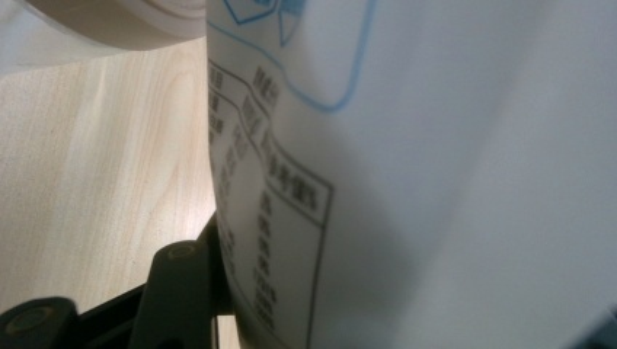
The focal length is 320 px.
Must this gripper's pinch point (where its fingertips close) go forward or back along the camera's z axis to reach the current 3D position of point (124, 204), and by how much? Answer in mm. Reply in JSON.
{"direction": "forward", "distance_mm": 54}

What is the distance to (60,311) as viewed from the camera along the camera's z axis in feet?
0.21

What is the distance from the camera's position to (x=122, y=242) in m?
0.17

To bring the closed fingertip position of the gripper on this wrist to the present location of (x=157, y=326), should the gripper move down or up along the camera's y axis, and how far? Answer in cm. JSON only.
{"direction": "down", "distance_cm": 2.2}

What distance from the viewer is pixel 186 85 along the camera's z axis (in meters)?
0.22

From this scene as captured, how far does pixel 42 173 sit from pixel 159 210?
6.9cm

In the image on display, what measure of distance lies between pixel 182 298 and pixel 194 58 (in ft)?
0.66

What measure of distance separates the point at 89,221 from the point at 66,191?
1.8 cm

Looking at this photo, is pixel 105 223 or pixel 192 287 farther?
pixel 105 223

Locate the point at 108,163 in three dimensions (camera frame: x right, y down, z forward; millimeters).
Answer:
(-100, -5, 158)

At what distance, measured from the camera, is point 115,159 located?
0.16 meters

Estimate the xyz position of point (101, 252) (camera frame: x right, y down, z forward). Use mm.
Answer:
(-101, 38, 153)

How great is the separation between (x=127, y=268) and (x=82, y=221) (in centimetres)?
3.7

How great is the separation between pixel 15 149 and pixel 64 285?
6.1 cm

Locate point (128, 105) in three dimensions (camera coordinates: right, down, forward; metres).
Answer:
(-0.097, -0.037, 0.170)

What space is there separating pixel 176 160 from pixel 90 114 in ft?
0.21

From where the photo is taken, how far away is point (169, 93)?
0.659 ft

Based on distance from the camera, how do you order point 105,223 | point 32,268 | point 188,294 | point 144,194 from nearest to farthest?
point 188,294, point 32,268, point 105,223, point 144,194

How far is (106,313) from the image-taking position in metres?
0.07

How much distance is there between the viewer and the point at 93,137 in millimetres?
150

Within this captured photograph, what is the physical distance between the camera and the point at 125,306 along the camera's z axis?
0.236 feet

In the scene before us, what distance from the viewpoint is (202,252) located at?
82 millimetres

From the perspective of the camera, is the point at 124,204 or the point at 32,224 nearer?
the point at 32,224

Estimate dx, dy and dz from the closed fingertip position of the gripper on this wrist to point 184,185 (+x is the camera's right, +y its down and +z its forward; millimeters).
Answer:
(-92, 1, 100)

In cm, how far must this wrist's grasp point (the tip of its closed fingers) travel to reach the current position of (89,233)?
11.9

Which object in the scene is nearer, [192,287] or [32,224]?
[192,287]

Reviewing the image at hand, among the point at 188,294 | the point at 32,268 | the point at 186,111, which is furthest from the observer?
the point at 186,111
